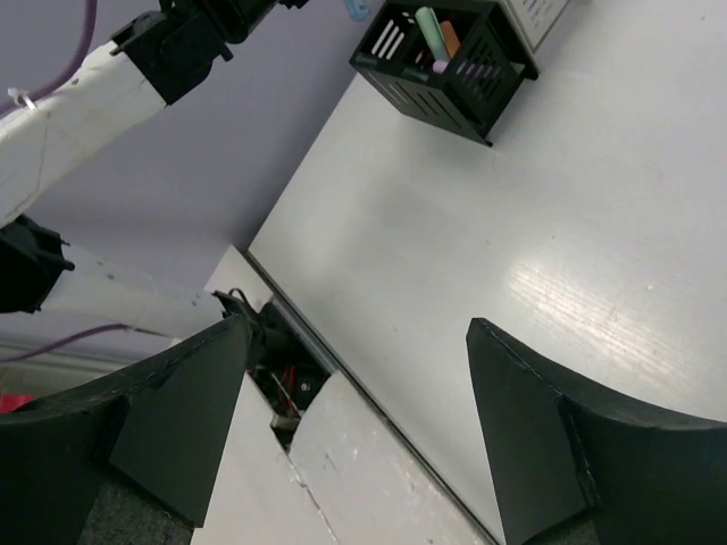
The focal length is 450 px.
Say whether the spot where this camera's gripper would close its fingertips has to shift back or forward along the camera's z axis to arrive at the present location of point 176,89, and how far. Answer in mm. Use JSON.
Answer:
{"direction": "forward", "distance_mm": 244}

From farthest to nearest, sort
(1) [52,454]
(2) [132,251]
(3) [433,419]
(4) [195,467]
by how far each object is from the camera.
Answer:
(2) [132,251] > (3) [433,419] > (4) [195,467] > (1) [52,454]

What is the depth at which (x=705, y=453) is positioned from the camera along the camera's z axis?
0.046 m

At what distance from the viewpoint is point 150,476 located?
86mm

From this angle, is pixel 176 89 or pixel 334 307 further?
pixel 334 307

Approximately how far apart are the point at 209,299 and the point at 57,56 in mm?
386

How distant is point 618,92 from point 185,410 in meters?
0.549

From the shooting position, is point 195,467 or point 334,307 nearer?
point 195,467

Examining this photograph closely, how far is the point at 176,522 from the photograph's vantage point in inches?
3.84

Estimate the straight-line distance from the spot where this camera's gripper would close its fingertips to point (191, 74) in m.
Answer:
0.347

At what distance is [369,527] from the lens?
0.509m

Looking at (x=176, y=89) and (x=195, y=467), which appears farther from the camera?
(x=176, y=89)

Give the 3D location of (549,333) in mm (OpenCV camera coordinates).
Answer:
(181, 66, 456)

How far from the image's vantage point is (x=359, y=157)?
2.397 ft

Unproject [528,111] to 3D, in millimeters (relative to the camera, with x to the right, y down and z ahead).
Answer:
(194, -197, 554)

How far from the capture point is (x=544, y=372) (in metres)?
0.095

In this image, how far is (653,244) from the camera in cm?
42.1

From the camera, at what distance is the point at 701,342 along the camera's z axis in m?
0.375

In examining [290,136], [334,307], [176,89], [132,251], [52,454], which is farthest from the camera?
[290,136]

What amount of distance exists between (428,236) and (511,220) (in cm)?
11.4

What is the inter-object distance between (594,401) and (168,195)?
80.2 cm

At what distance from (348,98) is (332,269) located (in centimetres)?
32.8

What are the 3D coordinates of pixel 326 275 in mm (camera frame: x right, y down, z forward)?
(-72, 9, 692)

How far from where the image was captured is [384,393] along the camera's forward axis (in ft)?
1.834

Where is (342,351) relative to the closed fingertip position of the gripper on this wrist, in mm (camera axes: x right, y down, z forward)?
(-37, 96, 475)

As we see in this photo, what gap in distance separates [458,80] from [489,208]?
0.153m

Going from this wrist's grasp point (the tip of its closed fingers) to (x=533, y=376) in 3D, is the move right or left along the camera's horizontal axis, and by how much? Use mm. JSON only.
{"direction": "right", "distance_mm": 39}
